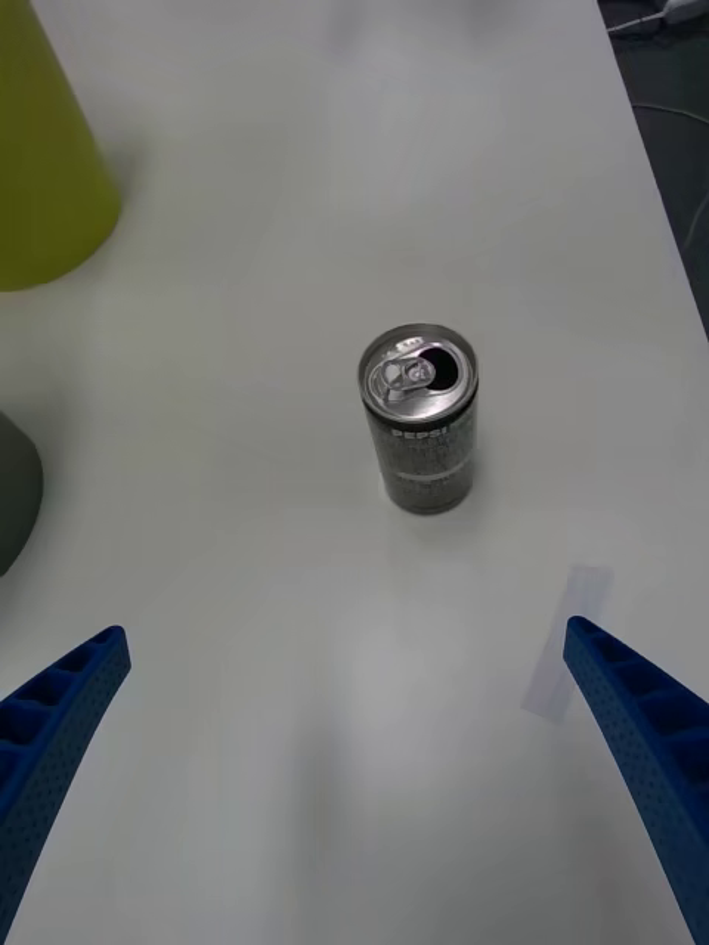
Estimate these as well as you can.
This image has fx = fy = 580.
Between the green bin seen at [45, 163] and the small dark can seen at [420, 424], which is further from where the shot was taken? The farther one is the green bin.
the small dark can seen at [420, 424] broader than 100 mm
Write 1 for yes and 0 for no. 0
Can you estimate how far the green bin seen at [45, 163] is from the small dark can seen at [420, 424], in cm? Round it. The distance is about 37 cm.
